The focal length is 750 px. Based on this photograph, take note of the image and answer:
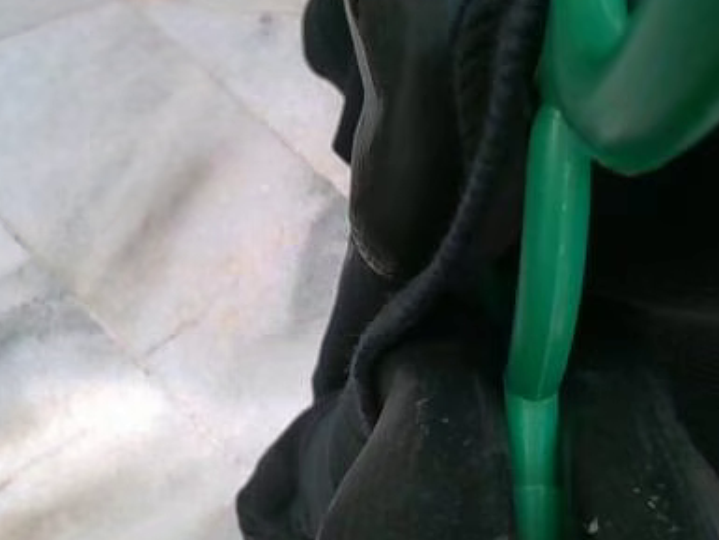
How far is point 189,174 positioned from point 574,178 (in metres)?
0.95

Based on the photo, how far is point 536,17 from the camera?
0.217 ft

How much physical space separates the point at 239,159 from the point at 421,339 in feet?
3.05

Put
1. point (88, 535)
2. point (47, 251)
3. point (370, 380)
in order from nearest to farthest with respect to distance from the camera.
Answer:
point (370, 380)
point (88, 535)
point (47, 251)

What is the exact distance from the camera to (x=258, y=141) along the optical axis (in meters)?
1.00

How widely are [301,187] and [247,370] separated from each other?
24.8cm

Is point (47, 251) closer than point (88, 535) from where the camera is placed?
No

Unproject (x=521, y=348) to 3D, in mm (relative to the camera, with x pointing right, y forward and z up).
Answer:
(15, 67, -7)

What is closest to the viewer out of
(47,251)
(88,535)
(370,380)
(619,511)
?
(619,511)

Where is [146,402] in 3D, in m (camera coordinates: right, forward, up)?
(-0.229, 0.849, -0.147)

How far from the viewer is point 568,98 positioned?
65 millimetres

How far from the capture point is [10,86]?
3.383 ft

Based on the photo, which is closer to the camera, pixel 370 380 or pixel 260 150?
pixel 370 380

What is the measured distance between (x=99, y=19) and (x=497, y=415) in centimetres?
113.1

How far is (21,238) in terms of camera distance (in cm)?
93.8

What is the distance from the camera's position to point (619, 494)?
57 millimetres

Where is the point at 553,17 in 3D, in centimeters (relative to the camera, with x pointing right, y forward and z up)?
(1.7, 6.6, 2.2)

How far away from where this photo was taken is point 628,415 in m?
0.06

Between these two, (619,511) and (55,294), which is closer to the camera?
(619,511)

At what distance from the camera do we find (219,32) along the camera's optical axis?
3.520 feet

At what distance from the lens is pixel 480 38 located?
71 millimetres

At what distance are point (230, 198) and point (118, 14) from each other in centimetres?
33.3

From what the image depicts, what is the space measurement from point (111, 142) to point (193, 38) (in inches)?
7.58
